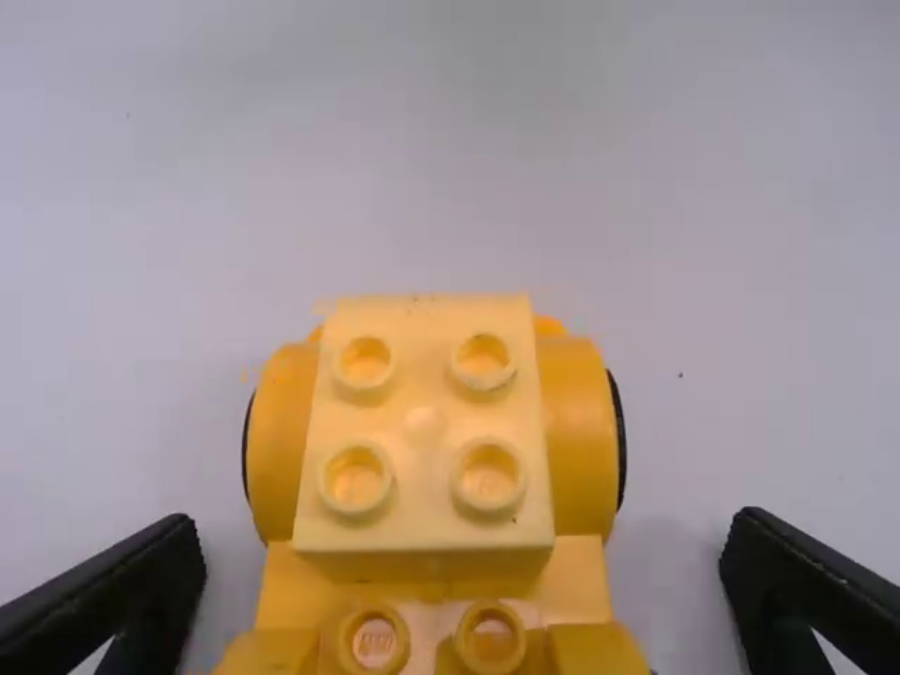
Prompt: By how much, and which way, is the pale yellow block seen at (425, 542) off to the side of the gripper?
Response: Left 0.005 meters

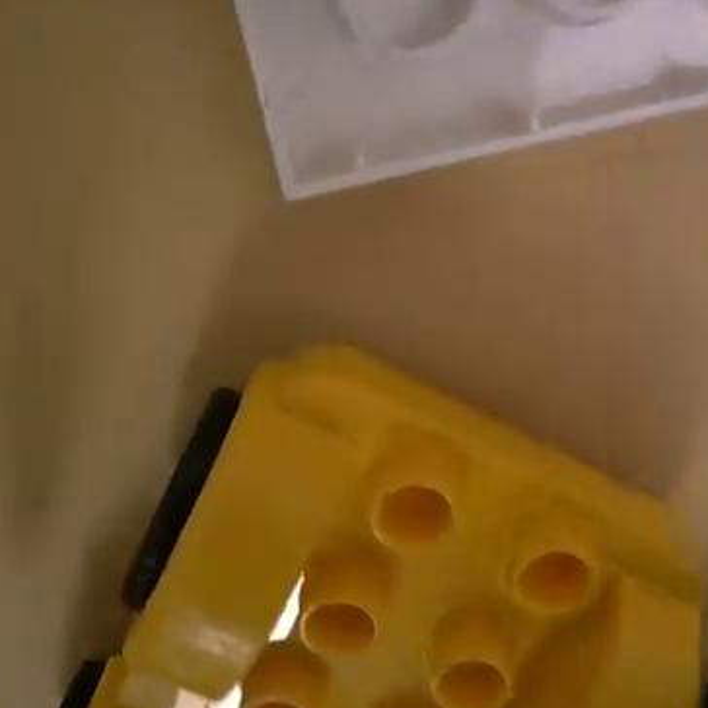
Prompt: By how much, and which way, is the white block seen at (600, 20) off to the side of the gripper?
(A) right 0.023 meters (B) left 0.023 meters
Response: A

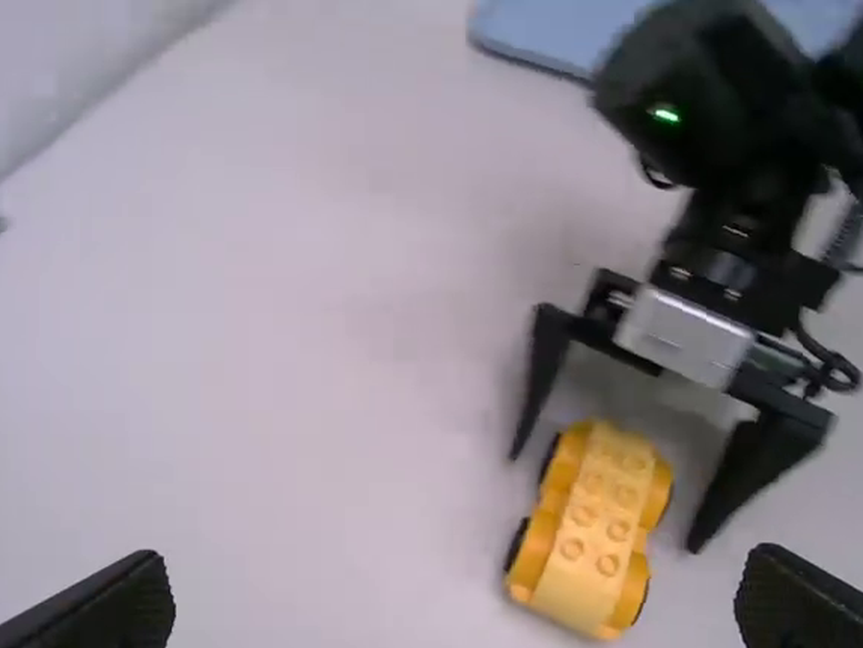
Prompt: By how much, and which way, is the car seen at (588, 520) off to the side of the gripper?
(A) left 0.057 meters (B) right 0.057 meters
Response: B

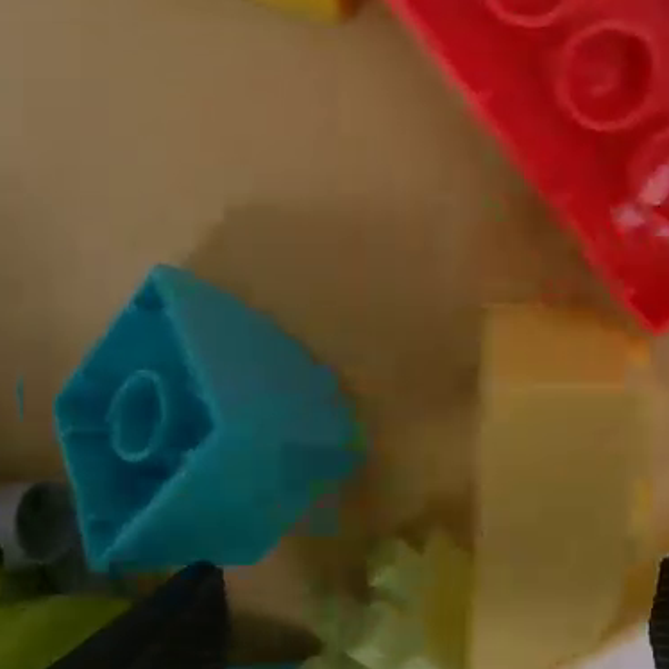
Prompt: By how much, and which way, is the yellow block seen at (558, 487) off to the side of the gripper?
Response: Right 0.015 meters

